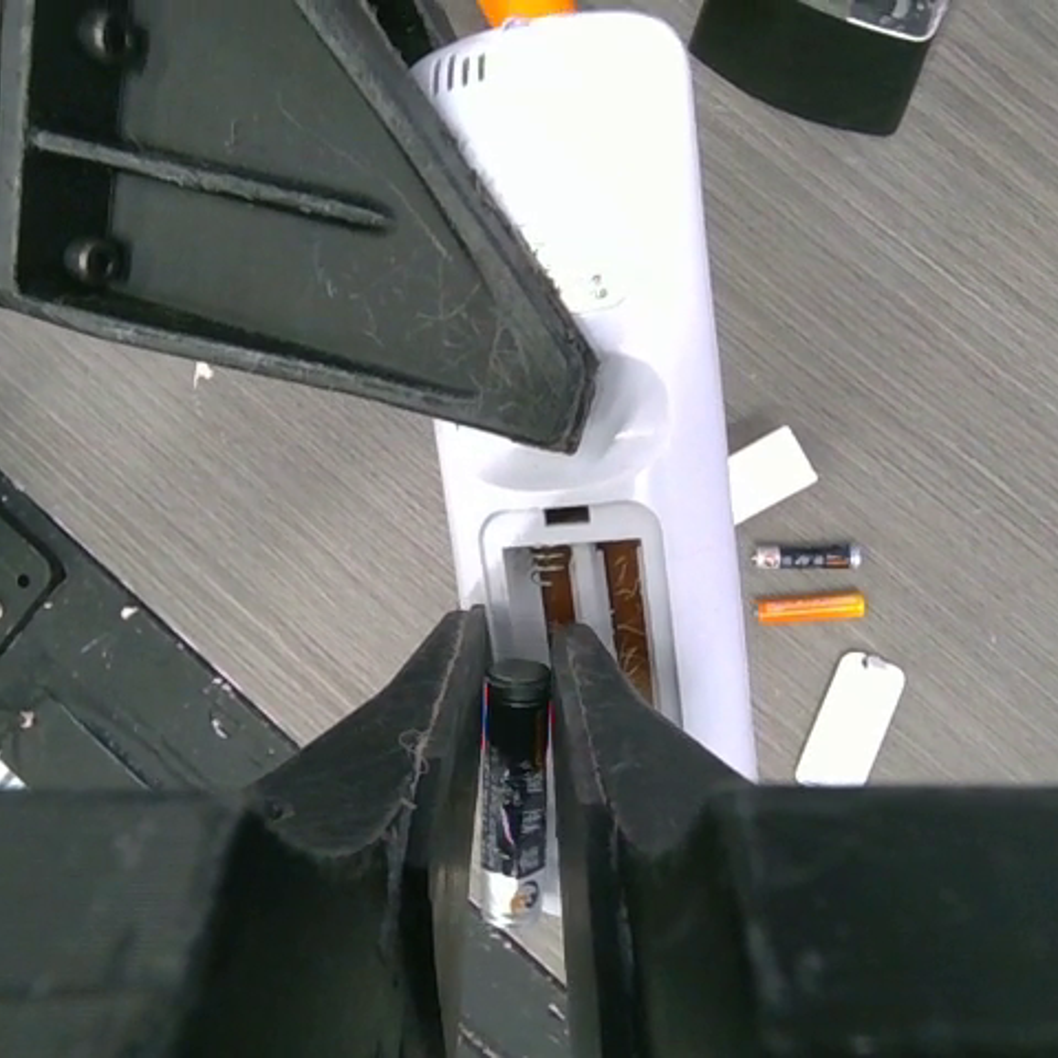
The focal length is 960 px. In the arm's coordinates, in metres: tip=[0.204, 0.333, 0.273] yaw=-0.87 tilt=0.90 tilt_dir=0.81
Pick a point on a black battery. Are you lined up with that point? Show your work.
Black battery: at (516, 761)
Going straight down, the gripper lands at: (514, 639)
Offset right in the picture: about 0.003 m
Offset up in the picture: about -0.017 m
Picture right, in the arm's axes = (cos(yaw), sin(yaw)) = (cos(-0.87), sin(-0.87)) = (0.645, -0.764)
Picture up, in the arm's axes = (-sin(yaw), cos(yaw)) = (0.764, 0.645)
Move = offset right * picture right + offset up * picture up = 0.003 * (0.645, -0.764) + (-0.017) * (0.764, 0.645) = (-0.011, -0.013) m
Target = tip + move = (0.204, 0.333) + (-0.011, -0.013) = (0.193, 0.320) m
Distance to move = sqrt((-0.011)^2 + (-0.013)^2) = 0.017 m
Lined up (within 0.02 m)? 0.017 < 0.02, so yes
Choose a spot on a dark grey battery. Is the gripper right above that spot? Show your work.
Dark grey battery: at (810, 558)
Going straight down, the gripper lands at: (514, 639)
Offset right in the picture: about 0.082 m
Offset up in the picture: about 0.008 m
Picture right, in the arm's axes = (cos(yaw), sin(yaw)) = (cos(-0.87), sin(-0.87)) = (0.645, -0.764)
Picture up, in the arm's axes = (-sin(yaw), cos(yaw)) = (0.764, 0.645)
Move = offset right * picture right + offset up * picture up = 0.082 * (0.645, -0.764) + 0.008 * (0.764, 0.645) = (0.059, -0.057) m
Target = tip + move = (0.204, 0.333) + (0.059, -0.057) = (0.263, 0.276) m
Distance to move = sqrt(0.059^2 + (-0.057)^2) = 0.082 m
Lined up (within 0.02 m)? 0.082 >= 0.02, so no
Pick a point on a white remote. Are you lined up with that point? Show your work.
White remote: at (596, 245)
Going straight down, the gripper lands at: (514, 639)
Offset right in the picture: about 0.014 m
Offset up in the picture: about 0.057 m
Picture right, in the arm's axes = (cos(yaw), sin(yaw)) = (cos(-0.87), sin(-0.87)) = (0.645, -0.764)
Picture up, in the arm's axes = (-sin(yaw), cos(yaw)) = (0.764, 0.645)
Move = offset right * picture right + offset up * picture up = 0.014 * (0.645, -0.764) + 0.057 * (0.764, 0.645) = (0.053, 0.026) m
Target = tip + move = (0.204, 0.333) + (0.053, 0.026) = (0.257, 0.359) m
Distance to move = sqrt(0.053^2 + 0.026^2) = 0.059 m
Lined up (within 0.02 m)? 0.059 >= 0.02, so no
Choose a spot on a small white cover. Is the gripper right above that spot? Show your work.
Small white cover: at (854, 715)
Going straight down, the gripper lands at: (514, 639)
Offset right in the picture: about 0.102 m
Offset up in the picture: about -0.057 m
Picture right, in the arm's axes = (cos(yaw), sin(yaw)) = (cos(-0.87), sin(-0.87)) = (0.645, -0.764)
Picture up, in the arm's axes = (-sin(yaw), cos(yaw)) = (0.764, 0.645)
Move = offset right * picture right + offset up * picture up = 0.102 * (0.645, -0.764) + (-0.057) * (0.764, 0.645) = (0.022, -0.115) m
Target = tip + move = (0.204, 0.333) + (0.022, -0.115) = (0.226, 0.218) m
Distance to move = sqrt(0.022^2 + (-0.115)^2) = 0.117 m
Lined up (within 0.02 m)? 0.117 >= 0.02, so no
